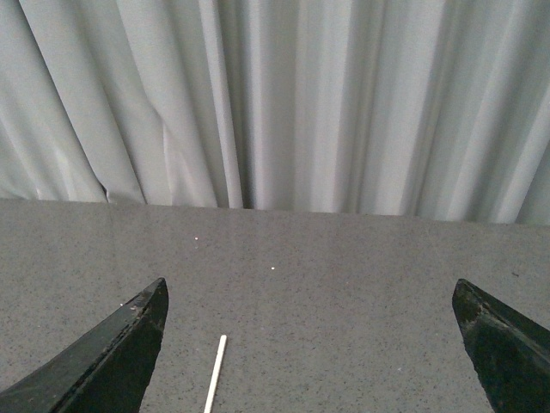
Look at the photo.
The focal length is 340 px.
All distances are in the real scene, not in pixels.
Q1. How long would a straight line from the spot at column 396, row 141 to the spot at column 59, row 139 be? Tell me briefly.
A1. About 25.4 inches.

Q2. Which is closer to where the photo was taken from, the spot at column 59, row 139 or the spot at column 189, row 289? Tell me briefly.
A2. Looks like the spot at column 189, row 289.

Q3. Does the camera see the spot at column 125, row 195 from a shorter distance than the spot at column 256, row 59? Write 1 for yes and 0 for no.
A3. 0

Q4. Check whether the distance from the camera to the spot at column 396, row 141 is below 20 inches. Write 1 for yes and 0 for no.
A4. 0

